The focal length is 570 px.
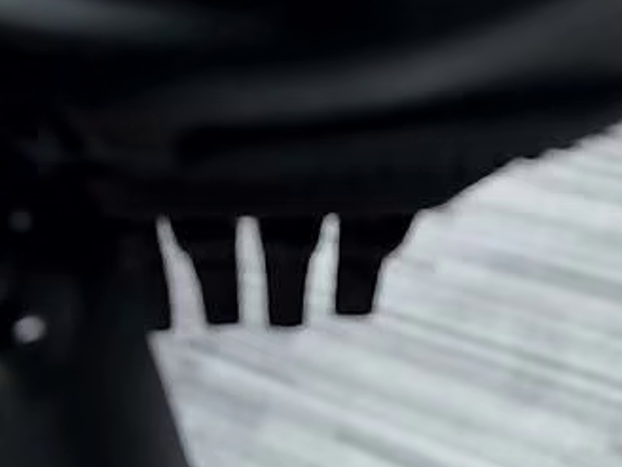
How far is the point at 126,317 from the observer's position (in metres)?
0.072

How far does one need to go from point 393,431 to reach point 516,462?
128 millimetres

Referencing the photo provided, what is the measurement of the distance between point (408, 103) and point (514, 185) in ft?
2.295

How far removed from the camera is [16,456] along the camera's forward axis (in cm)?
6.1

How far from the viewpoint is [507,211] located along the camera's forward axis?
0.703 metres

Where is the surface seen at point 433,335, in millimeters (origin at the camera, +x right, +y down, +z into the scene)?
(139, 117, 652)

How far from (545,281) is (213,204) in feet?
2.125

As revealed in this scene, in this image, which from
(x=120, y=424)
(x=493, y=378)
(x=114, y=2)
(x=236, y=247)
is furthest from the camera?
(x=493, y=378)

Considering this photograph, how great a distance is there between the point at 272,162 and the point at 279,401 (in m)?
0.620

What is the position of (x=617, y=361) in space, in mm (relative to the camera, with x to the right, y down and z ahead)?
(318, 134, 600)

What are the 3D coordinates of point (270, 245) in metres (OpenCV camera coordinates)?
(-0.009, 0.003, 0.124)

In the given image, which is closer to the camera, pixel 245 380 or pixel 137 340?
pixel 137 340

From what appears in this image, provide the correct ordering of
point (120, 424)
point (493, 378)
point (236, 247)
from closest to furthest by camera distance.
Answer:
point (120, 424)
point (236, 247)
point (493, 378)

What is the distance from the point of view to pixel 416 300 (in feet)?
2.212

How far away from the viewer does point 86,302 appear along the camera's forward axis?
0.067 metres

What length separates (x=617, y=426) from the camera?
571 millimetres

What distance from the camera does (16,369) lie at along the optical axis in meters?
0.061

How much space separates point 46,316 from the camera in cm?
6.3

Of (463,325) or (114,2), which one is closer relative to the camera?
(114,2)

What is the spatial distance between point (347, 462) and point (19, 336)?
0.597m

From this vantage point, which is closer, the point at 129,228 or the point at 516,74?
the point at 516,74

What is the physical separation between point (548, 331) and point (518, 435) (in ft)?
0.393

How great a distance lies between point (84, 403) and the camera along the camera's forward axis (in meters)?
0.066
